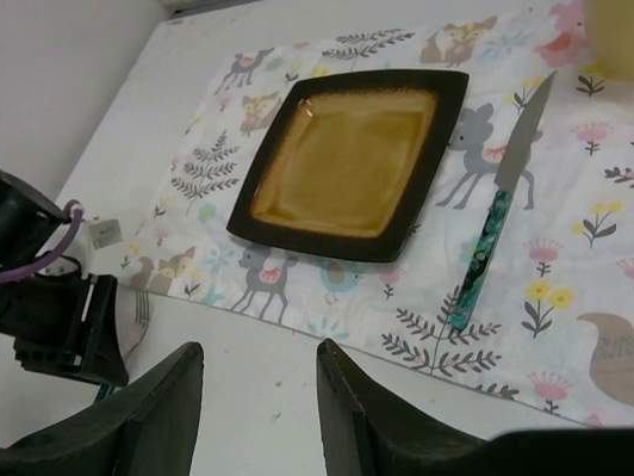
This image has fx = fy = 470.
- Robot, how far forward along the approach axis is the plate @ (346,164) from your fingertips (inches)? No need to be exact.
- 12in
- Guess how far the placemat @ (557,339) is from the lens. Give it in inches. No need to be exact.
- 12in
- What lateral offset separates the plate from the gripper's fingertips (inches)? No need to be exact.
- 3in to the right
- For alignment with the placemat, what lateral step should the arm take (inches)? No need to be exact.
- 7in to the right
- Please say distance from gripper finger tip until the knife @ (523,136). Give it in inches. No need to be exact.
- 13in
- How much reach is still needed along the approach axis to get level with the yellow mug (inches)? No need to be exact.
- 10in
